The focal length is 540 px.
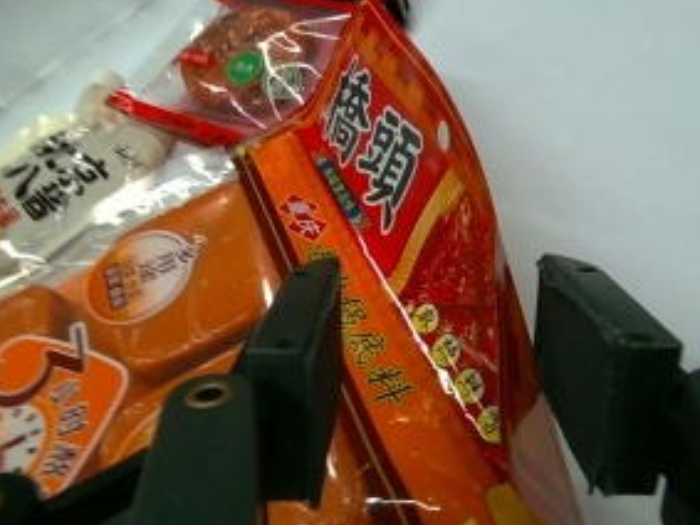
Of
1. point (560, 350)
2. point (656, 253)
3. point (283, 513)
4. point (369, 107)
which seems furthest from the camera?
point (369, 107)

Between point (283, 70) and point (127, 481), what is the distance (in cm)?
20.4

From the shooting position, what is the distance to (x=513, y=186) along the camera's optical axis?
179 mm

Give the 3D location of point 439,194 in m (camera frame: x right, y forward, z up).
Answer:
(0.024, 0.145, 0.019)

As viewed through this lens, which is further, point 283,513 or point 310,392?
point 283,513

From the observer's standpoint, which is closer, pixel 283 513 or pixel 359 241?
pixel 283 513

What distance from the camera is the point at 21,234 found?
22.3 centimetres

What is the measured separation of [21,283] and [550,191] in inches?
7.84

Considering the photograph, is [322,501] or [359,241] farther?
[359,241]

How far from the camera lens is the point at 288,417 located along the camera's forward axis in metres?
0.072

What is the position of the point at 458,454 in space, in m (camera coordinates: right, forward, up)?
(0.024, 0.117, -0.042)

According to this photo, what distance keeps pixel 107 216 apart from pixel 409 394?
0.512 feet

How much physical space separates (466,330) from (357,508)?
0.155 ft

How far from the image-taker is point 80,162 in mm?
240

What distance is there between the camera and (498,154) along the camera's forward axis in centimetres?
19.0

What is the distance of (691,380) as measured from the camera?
0.064 meters

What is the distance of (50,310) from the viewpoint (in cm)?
17.5

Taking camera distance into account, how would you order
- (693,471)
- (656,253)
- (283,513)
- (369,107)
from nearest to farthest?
(693,471) < (283,513) < (656,253) < (369,107)

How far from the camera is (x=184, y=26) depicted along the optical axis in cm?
33.0

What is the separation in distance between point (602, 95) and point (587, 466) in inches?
6.28

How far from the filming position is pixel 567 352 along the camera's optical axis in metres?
0.083

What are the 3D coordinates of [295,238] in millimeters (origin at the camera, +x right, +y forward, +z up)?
(-16, 168, 7)

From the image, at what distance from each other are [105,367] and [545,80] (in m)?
0.185
